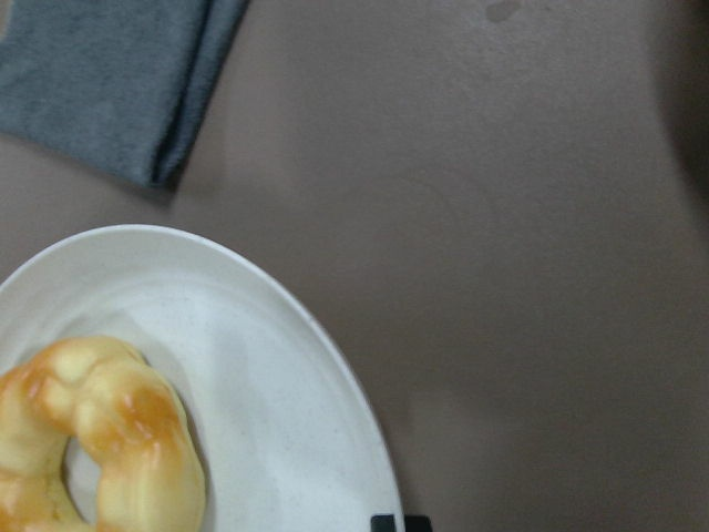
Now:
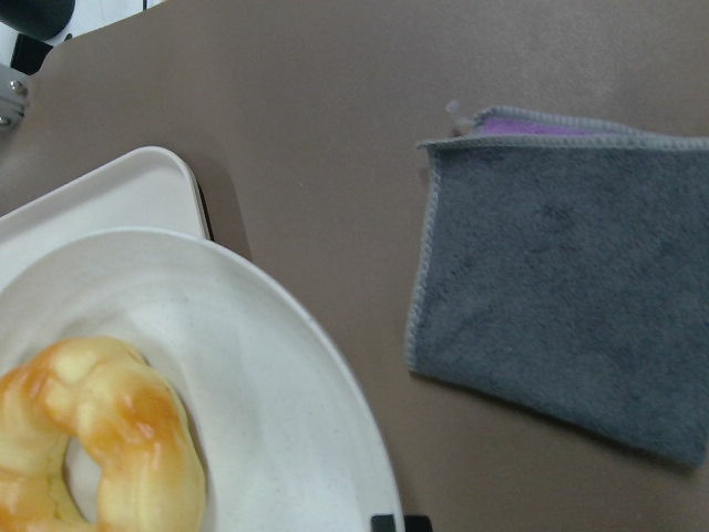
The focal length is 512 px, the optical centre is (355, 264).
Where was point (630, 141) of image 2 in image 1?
out of view
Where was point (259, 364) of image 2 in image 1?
moved
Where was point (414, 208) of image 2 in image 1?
out of view
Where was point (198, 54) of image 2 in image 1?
out of view
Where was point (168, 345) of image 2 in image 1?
moved
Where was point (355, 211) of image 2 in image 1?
out of view
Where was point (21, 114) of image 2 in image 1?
out of view
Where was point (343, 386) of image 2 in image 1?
moved
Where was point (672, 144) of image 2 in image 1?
out of view
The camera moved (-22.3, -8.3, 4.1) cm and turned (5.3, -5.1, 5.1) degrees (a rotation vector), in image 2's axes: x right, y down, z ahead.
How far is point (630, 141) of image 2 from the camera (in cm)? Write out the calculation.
Match in image 1: out of view, so can't triangulate
Depth by eye ≈ 21.8 cm
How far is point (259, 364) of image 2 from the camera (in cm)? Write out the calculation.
Match in image 1: it moved, so can't triangulate
Depth by eye ≈ 19.4 cm
